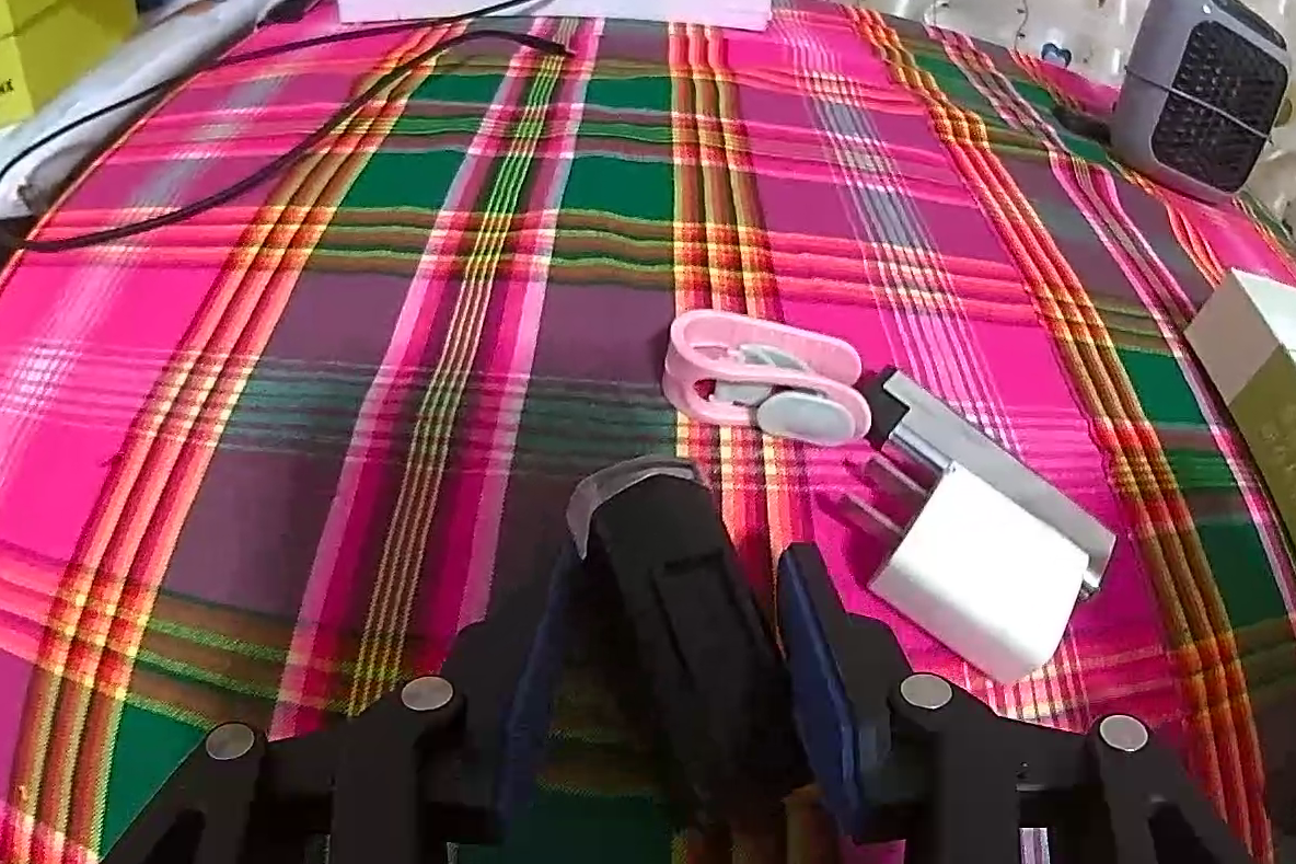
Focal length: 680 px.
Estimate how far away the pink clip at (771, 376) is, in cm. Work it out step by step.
Real span ~ 4.4 cm
Endpoints: (666, 359), (857, 391)
Span in the image = sqrt((857 - 666)**2 + (391 - 359)**2) = 194 px
Depth = focal length * real span / span in the image = 680 * 4.4 / 194 = 15.4 cm
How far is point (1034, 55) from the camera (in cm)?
55.9
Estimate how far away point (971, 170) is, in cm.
27.1
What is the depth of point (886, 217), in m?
0.230
